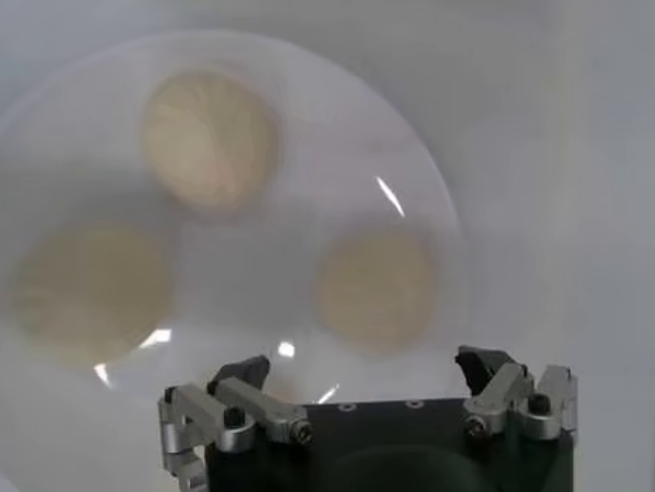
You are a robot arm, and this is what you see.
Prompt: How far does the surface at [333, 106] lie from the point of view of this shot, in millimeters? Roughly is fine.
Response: The distance from the camera to the surface at [333, 106] is 318 mm.

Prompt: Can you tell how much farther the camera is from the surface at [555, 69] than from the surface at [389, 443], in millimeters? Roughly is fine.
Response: From the camera, the surface at [555, 69] is more distant than the surface at [389, 443] by 247 mm.

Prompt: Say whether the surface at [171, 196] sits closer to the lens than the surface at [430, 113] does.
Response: Yes

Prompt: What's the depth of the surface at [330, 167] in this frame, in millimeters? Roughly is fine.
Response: The distance between the lens and the surface at [330, 167] is 322 mm.

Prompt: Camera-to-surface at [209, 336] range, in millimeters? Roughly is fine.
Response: The z-distance from the camera to the surface at [209, 336] is 302 mm.

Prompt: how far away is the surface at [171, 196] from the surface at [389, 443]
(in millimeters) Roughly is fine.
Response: The surface at [389, 443] and the surface at [171, 196] sit about 215 mm from each other.

